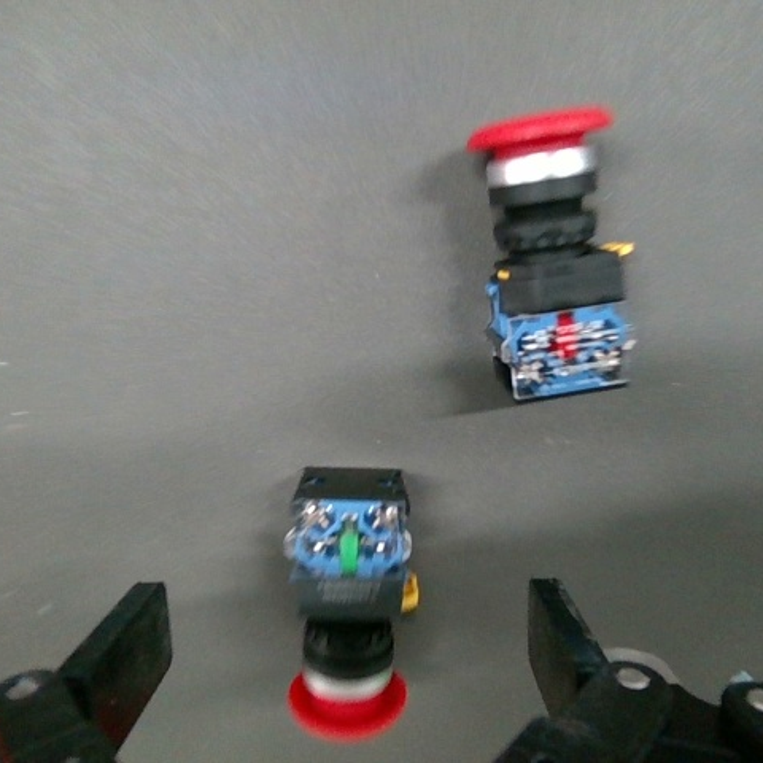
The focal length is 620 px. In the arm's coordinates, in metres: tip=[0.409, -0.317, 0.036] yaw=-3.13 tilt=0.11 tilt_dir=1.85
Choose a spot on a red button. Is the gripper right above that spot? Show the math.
Red button: pixel (348, 596)
Spot straight below the gripper: (352, 587)
Error right in the image: about -0.001 m
Error up in the image: about -0.003 m
Image right, in the arm's axes = (cos(yaw), sin(yaw)) = (cos(-3.13), sin(-3.13)) = (-1.000, -0.012)
Image up, in the arm's axes = (-sin(yaw), cos(yaw)) = (0.012, -1.000)
Move = error right * image right + error up * image up = -0.001 * (-1.000, -0.012) + (-0.003) * (0.012, -1.000) = (0.001, 0.003) m
Target = tip + move = (0.409, -0.317) + (0.001, 0.003) = (0.410, -0.314) m
Distance to move = sqrt(0.001^2 + 0.003^2) = 0.003 m
Lined up (within 0.02 m)? 0.003 < 0.02, so yes
